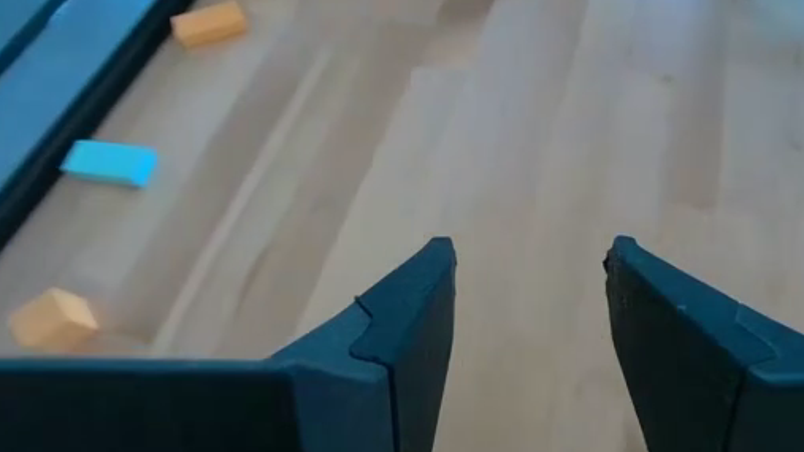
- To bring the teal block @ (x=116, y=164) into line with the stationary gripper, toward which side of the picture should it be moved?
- Right.
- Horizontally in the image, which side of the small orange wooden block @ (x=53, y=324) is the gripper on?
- Right.
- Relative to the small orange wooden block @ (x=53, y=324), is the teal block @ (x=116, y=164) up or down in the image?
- Up.
